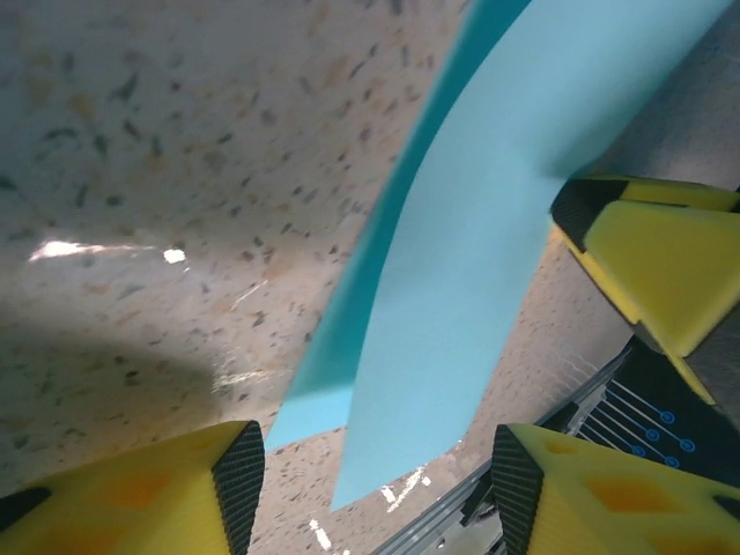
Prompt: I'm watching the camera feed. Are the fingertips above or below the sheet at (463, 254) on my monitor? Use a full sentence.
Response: In the picture, the fingertips are below the sheet at (463, 254).

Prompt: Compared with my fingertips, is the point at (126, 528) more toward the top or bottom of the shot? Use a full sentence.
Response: The point at (126, 528) is closer to the bottom edge than the fingertips.

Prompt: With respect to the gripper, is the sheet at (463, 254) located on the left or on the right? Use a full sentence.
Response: For alignment with the sheet at (463, 254), the direction of travel is right.

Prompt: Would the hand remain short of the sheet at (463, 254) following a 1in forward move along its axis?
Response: Yes

